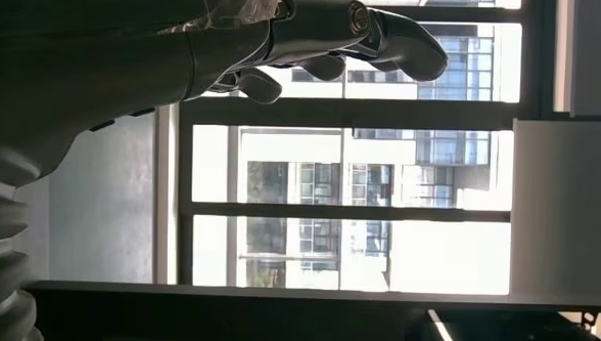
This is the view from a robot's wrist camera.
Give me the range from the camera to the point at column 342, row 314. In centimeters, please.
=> 43.2 centimeters.
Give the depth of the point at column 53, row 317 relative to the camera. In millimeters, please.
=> 494 millimeters.
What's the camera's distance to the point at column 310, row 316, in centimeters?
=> 43.7 centimeters.
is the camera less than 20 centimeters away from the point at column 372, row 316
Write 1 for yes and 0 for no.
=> 0
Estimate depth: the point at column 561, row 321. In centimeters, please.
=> 40.1 centimeters.
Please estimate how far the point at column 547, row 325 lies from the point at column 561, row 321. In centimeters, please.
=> 1.4 centimeters.
